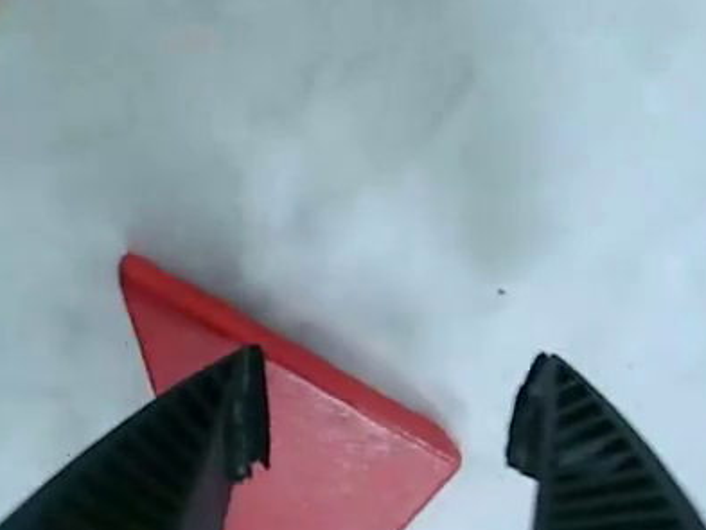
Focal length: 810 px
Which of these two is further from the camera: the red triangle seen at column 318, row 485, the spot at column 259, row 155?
the red triangle seen at column 318, row 485
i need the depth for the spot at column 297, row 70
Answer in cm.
about 13.0cm
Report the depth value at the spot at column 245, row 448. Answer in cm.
about 11.6cm
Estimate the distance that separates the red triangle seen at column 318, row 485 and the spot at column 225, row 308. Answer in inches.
about 1.6in
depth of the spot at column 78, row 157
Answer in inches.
about 5.1in
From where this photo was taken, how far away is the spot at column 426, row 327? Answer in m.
about 0.150m
